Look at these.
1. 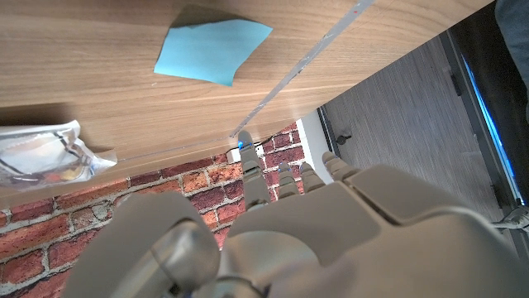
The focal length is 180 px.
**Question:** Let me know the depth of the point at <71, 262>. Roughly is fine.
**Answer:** 49 cm.

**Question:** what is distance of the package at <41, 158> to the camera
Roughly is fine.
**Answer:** 17 cm.

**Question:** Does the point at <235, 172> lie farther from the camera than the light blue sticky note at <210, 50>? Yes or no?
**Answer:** Yes.

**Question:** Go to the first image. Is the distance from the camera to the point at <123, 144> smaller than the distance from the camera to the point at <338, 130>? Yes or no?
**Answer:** Yes.

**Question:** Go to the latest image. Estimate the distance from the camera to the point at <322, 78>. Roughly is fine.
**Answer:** 30 cm.

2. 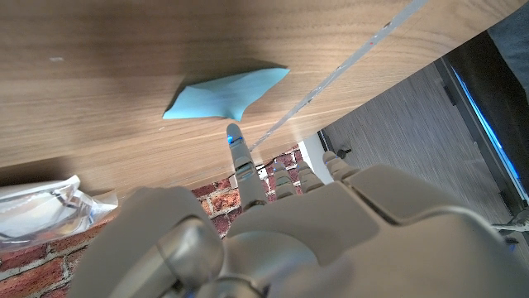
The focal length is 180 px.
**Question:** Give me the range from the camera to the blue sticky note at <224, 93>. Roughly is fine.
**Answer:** 14 cm.

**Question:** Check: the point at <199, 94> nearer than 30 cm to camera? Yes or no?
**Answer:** Yes.

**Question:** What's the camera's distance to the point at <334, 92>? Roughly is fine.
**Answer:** 24 cm.

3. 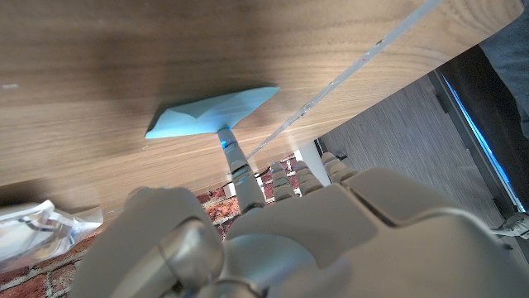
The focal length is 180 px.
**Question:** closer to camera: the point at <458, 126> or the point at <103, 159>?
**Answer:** The point at <103, 159>.

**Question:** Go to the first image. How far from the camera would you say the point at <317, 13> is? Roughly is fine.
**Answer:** 15 cm.

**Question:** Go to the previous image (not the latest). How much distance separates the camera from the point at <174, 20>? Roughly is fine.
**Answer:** 8 cm.

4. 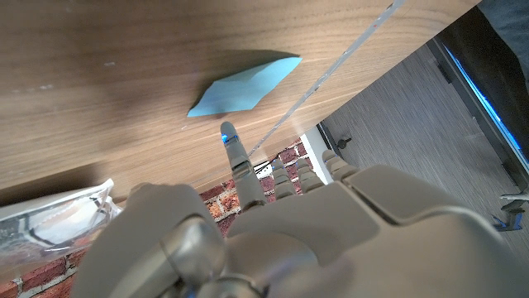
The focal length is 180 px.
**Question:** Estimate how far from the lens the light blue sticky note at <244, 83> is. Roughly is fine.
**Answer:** 15 cm.

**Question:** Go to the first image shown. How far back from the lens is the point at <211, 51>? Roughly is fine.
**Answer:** 15 cm.

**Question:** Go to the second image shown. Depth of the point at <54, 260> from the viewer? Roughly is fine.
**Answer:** 48 cm.

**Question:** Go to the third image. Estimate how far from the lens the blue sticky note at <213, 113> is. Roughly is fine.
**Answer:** 14 cm.

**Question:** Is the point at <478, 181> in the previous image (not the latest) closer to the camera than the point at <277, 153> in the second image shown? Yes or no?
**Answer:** No.

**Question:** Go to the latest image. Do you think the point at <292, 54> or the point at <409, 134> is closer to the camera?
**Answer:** The point at <292, 54>.

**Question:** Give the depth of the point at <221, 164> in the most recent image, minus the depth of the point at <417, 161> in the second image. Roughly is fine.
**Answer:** -86 cm.

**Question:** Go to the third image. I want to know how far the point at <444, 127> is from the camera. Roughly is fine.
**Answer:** 110 cm.

